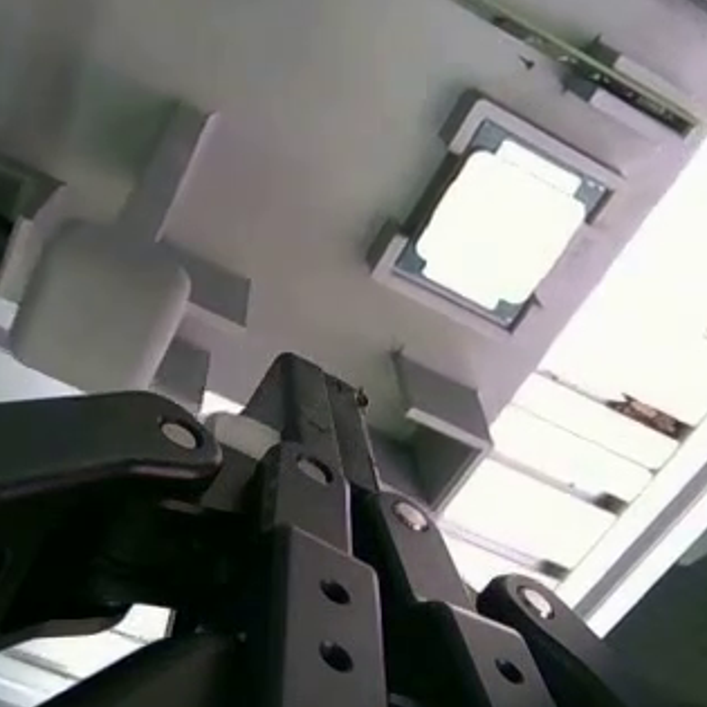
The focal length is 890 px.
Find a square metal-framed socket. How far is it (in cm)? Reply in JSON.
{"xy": [499, 221], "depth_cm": 28.2}
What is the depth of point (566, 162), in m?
0.274
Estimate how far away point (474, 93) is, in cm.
27.6
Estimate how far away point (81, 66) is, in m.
0.278
